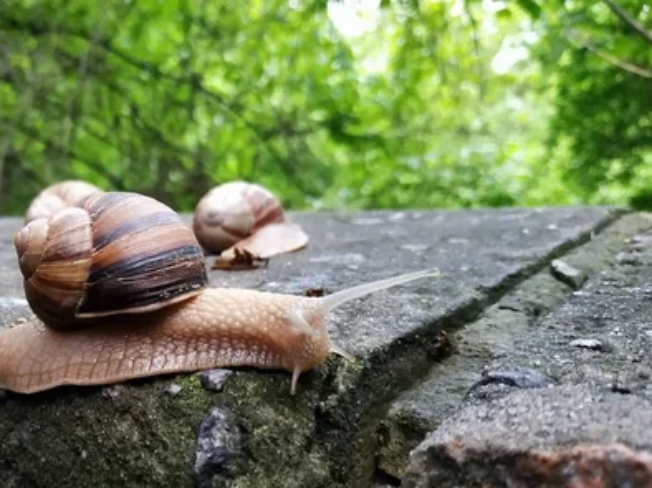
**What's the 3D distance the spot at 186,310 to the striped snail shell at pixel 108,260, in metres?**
Around 0.019 m.

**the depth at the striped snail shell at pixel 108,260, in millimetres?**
About 242 mm from the camera.

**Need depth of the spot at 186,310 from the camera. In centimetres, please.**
Maybe 24.2 cm.

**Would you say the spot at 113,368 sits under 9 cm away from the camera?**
Nope.

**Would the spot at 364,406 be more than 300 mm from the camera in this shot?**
Nope.

